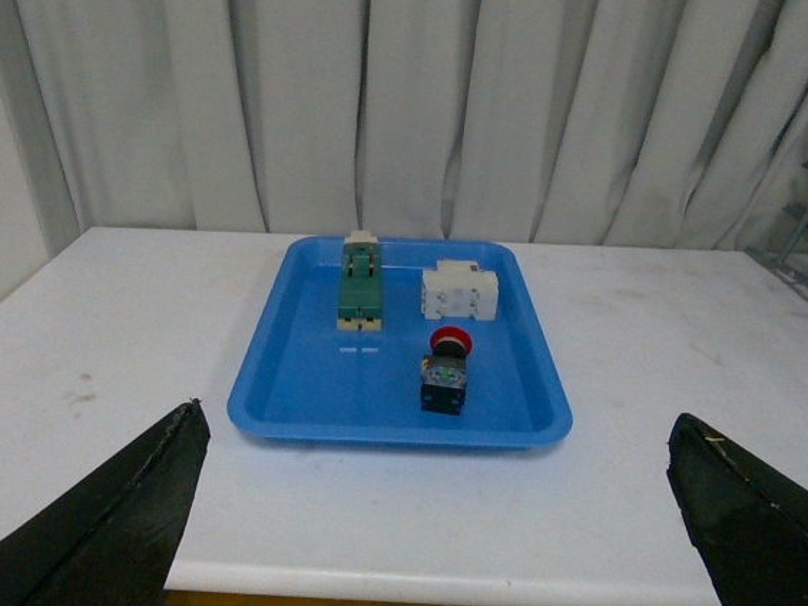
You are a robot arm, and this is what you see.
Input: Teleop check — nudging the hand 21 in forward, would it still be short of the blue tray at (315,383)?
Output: nope
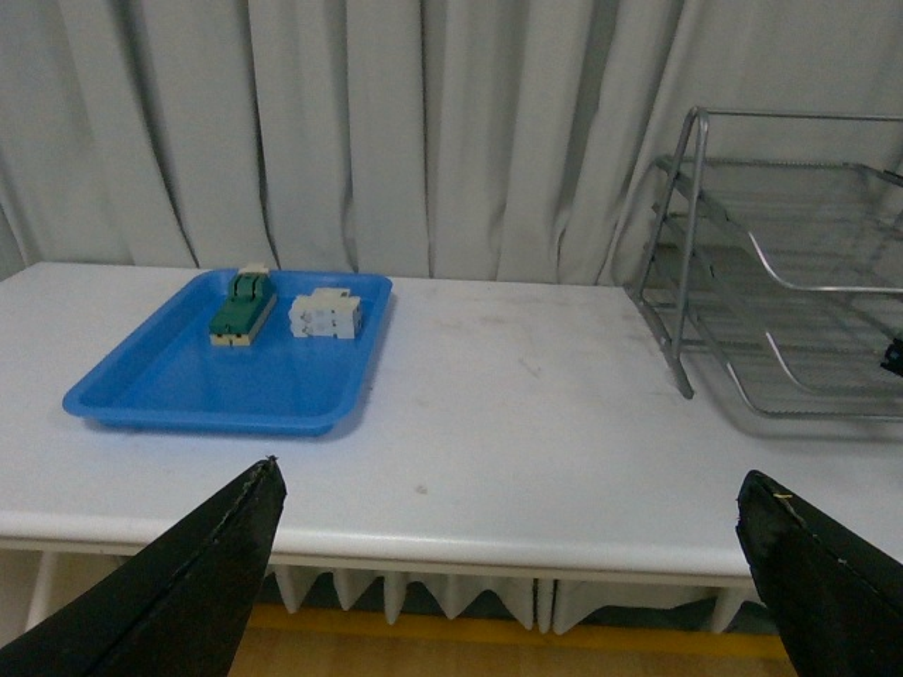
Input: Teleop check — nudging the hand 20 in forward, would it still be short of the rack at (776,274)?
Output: nope
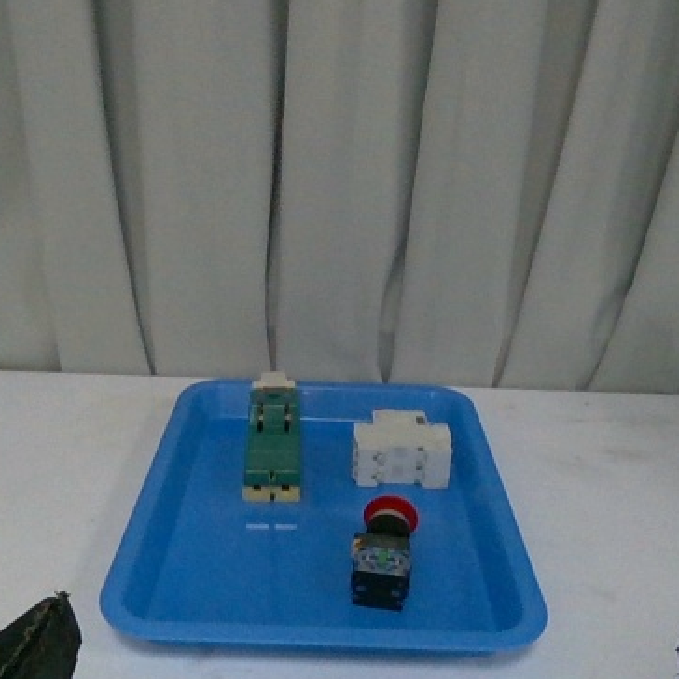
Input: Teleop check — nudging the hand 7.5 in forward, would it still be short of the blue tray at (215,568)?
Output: yep
